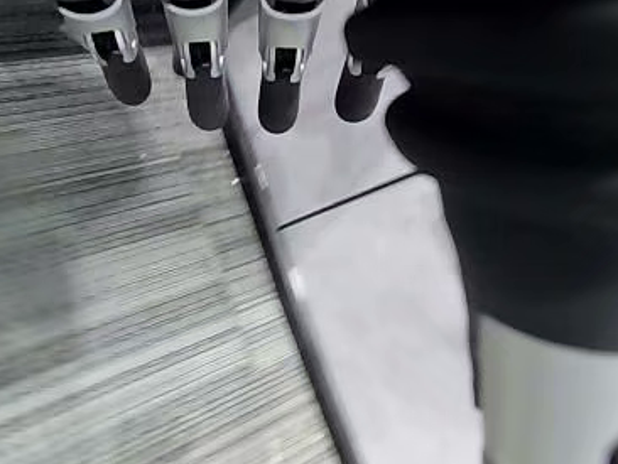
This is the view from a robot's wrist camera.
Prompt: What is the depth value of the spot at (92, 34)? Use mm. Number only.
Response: 130

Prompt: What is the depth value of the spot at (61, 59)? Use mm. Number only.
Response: 599

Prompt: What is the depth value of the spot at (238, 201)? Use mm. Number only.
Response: 703

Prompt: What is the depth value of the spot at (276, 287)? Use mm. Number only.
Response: 709

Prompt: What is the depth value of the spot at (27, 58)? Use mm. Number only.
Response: 578

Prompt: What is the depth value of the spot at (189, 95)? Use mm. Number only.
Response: 167

